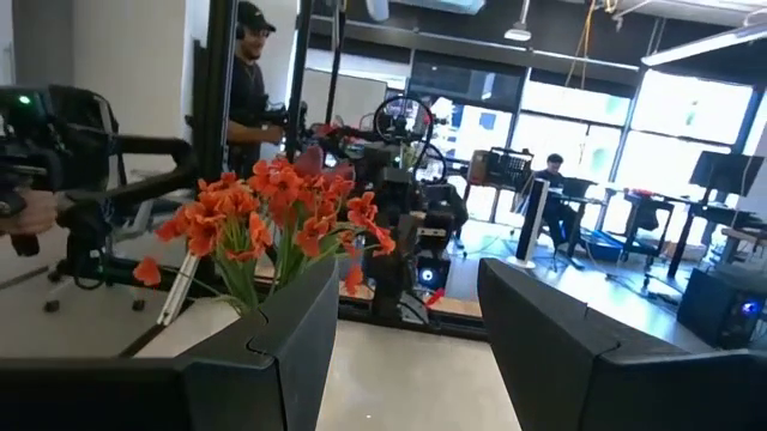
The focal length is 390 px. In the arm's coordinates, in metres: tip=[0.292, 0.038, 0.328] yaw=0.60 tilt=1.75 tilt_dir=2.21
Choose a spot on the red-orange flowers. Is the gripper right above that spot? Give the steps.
Red-orange flowers: pixel (279, 184)
Going straight down, the gripper lands: below the image
Gap right in the image ≈ -0.113 m
Gap up in the image ≈ 0.285 m
Image right, in the arm's axes = (cos(yaw), sin(yaw)) = (cos(0.60), sin(0.60)) = (0.825, 0.565)
Image up, in the arm's axes = (-sin(yaw), cos(yaw)) = (-0.565, 0.825)
Move = gap right × image right + gap up × image up = -0.113 × (0.825, 0.565) + 0.285 × (-0.565, 0.825) = (-0.254, 0.171) m
Goal = tip + move = (0.292, 0.038) + (-0.254, 0.171) = (0.038, 0.209) m
Length of the move = √((-0.254)² + 0.171²) = 0.306 m
Lined up (within 0.02 m)? 0.306 ≥ 0.02, so no
